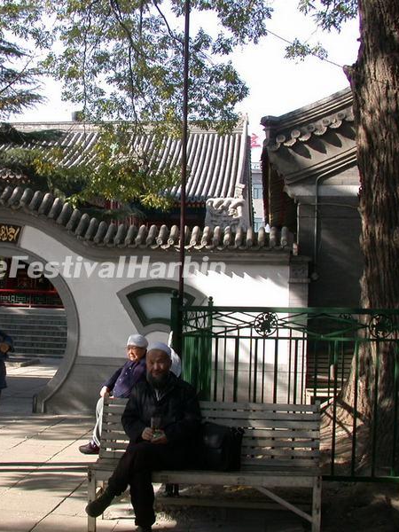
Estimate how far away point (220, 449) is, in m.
4.820
